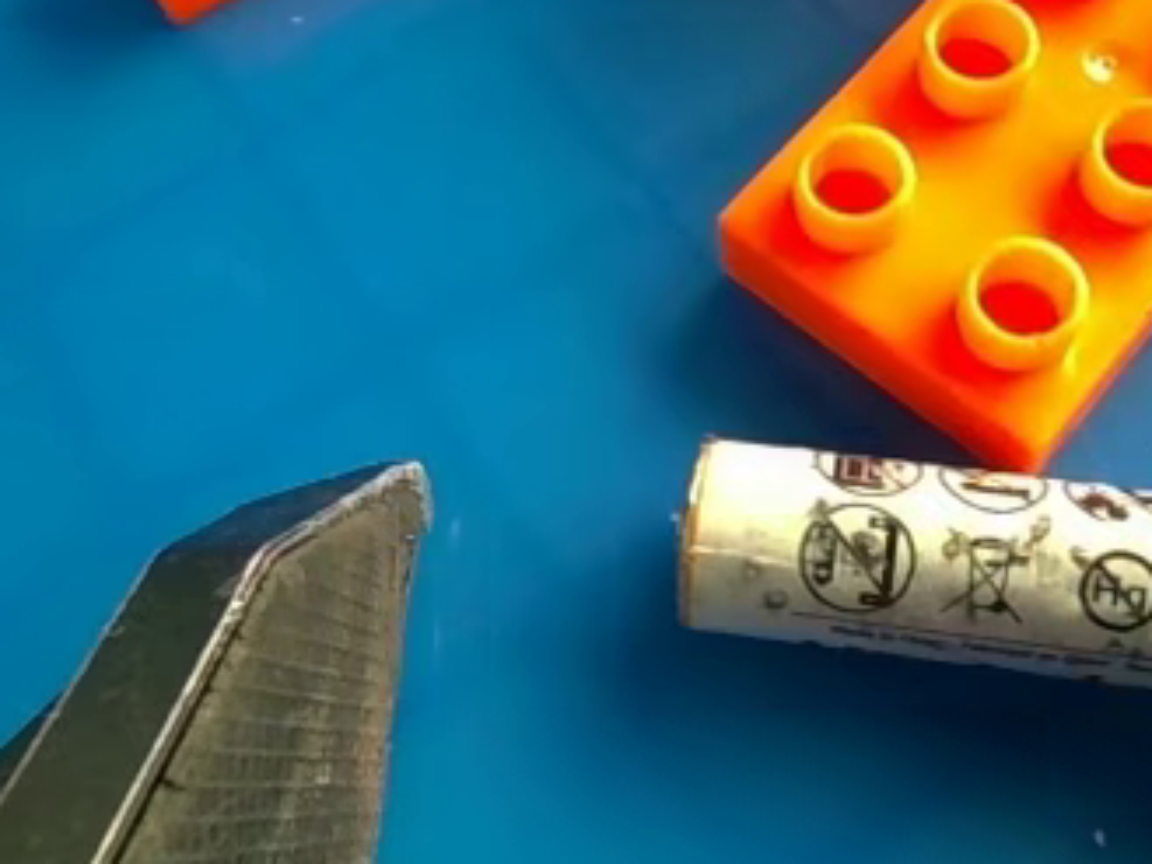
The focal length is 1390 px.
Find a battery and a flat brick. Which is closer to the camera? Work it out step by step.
Battery: pixel (1038, 575), depth ≈ 9.4 cm
Flat brick: pixel (1101, 92), depth ≈ 11.4 cm
Depths: 9.4 < 11.4
Closer to the camera: battery
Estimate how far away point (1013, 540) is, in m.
0.094
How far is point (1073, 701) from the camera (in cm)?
10.4
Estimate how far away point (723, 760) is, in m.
0.104
